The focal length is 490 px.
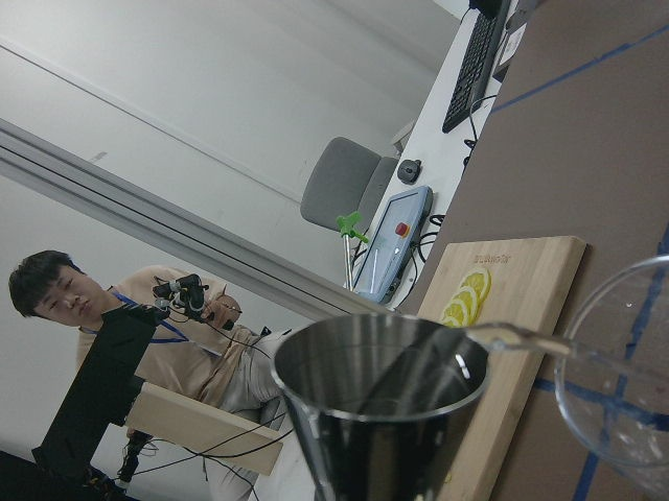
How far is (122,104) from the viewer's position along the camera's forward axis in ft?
8.045

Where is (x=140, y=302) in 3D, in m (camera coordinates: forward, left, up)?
(1.741, 0.696, -0.175)

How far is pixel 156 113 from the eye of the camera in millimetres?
2507

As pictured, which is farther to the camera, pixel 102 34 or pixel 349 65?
pixel 349 65

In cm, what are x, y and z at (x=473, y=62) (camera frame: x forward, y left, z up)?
(125.6, -35.7, 49.5)

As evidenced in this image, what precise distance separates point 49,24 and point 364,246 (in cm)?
210.6

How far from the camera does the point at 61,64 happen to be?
2.391 meters

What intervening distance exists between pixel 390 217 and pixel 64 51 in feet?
6.860

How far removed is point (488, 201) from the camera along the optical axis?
668 millimetres

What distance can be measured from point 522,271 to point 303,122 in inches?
94.28

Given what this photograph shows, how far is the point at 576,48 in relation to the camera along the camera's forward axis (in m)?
0.641

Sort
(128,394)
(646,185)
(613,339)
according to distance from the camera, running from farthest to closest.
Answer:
(128,394), (646,185), (613,339)

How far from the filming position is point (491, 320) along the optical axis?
0.512 metres

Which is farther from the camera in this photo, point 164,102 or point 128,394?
point 164,102

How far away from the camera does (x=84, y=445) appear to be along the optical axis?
1.167m

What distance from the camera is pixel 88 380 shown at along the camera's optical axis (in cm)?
116.0

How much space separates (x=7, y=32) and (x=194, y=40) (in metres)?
0.878

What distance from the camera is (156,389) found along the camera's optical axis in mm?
1245

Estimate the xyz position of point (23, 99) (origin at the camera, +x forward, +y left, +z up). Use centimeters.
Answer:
(233.1, 150.1, 74.2)

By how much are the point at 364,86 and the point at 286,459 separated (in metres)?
2.252

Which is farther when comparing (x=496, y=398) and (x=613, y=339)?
(x=496, y=398)

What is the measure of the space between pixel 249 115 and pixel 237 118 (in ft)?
0.218

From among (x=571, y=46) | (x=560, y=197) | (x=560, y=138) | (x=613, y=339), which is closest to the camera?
(x=613, y=339)
